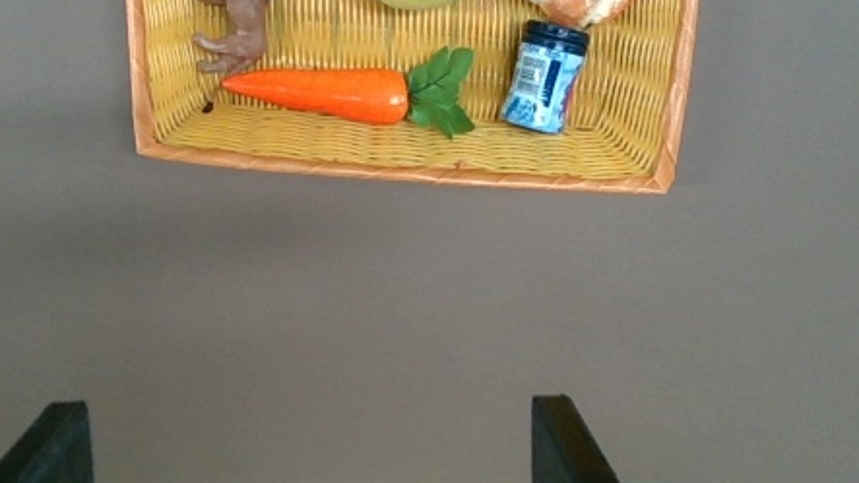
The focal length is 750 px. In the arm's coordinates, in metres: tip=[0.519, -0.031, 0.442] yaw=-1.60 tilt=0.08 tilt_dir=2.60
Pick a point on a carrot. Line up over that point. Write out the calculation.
Carrot: pixel (373, 96)
Where the gripper would land: (364, 116)
Offset right in the image ~ 0.007 m
Offset up in the image ~ 0.015 m
Image right, in the arm's axes = (cos(yaw), sin(yaw)) = (cos(-1.60), sin(-1.60)) = (-0.029, -1.000)
Image up, in the arm's axes = (-sin(yaw), cos(yaw)) = (1.000, -0.029)
Move = offset right * image right + offset up * image up = 0.007 * (-0.029, -1.000) + 0.015 * (1.000, -0.029) = (0.015, -0.007) m
Target = tip + move = (0.519, -0.031) + (0.015, -0.007) = (0.534, -0.038) m
Length of the move = sqrt(0.015**2 + (-0.007)**2) = 0.017 m
Lined up before the move (within 0.02 m)? 0.017 < 0.02, so yes
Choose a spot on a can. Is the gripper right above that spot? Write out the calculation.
Can: pixel (549, 51)
Where the gripper would land: (364, 116)
Offset right in the image ~ 0.135 m
Offset up in the image ~ 0.049 m
Image right, in the arm's axes = (cos(yaw), sin(yaw)) = (cos(-1.60), sin(-1.60)) = (-0.029, -1.000)
Image up, in the arm's axes = (-sin(yaw), cos(yaw)) = (1.000, -0.029)
Move = offset right * image right + offset up * image up = 0.135 * (-0.029, -1.000) + 0.049 * (1.000, -0.029) = (0.045, -0.136) m
Target = tip + move = (0.519, -0.031) + (0.045, -0.136) = (0.564, -0.167) m
Length of the move = sqrt(0.045**2 + (-0.136)**2) = 0.143 m
Lined up (within 0.02 m)? 0.143 >= 0.02, so no
